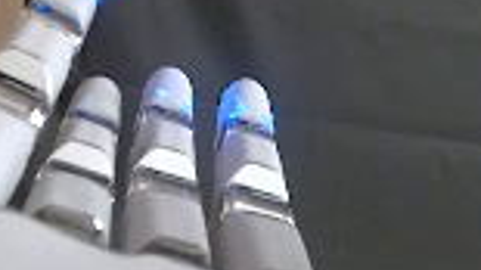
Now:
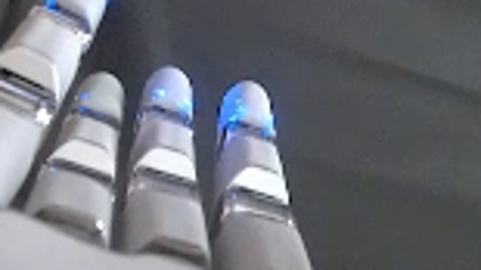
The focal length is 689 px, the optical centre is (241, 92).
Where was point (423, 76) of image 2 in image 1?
out of view
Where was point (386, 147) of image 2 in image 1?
[460, 1]
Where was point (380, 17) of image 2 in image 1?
out of view
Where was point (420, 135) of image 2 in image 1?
out of view
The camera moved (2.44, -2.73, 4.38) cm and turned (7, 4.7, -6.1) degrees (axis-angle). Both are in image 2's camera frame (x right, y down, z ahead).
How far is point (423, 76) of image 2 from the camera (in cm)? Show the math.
Match in image 1: out of view, so can't triangulate
Estimated depth: about 68.4 cm
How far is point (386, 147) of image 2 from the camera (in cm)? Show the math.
Match in image 1: (460, 1)
Lens distortion: small, but non-square pixels can throw off triangulation
Estimated depth: about 67.6 cm
